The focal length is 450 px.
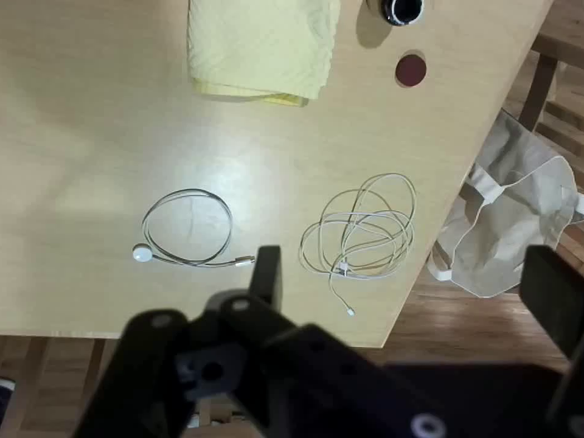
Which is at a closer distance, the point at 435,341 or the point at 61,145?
the point at 61,145

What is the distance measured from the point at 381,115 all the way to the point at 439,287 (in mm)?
1572

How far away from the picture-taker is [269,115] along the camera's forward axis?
60.4 cm

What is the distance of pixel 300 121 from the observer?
0.615 meters

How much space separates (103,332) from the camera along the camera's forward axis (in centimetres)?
77.9

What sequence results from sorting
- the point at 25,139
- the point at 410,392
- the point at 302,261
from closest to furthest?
the point at 410,392 → the point at 25,139 → the point at 302,261

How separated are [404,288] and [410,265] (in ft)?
0.182

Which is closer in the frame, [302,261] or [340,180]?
[340,180]

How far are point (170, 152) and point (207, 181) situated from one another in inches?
2.52

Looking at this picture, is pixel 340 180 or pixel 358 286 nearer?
pixel 340 180

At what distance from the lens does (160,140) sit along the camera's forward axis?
0.602 metres

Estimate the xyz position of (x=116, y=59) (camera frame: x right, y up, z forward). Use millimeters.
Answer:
(-205, 187, 541)

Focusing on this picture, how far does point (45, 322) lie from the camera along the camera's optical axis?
0.748 metres

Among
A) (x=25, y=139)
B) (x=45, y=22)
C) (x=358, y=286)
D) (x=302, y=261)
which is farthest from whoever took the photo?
(x=358, y=286)

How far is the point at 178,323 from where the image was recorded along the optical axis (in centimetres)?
10.8

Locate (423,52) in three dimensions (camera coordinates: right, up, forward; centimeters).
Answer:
(17.5, 22.2, 58.3)

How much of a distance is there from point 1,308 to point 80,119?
35.0cm

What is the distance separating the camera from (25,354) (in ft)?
3.722

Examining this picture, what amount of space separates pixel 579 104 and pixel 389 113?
1.309 m

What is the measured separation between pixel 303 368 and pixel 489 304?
2.312 meters

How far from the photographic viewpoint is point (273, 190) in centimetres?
66.9

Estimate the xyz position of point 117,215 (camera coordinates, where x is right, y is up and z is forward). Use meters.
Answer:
(-0.249, 0.006, 0.656)

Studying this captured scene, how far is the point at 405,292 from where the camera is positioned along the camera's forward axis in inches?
33.02
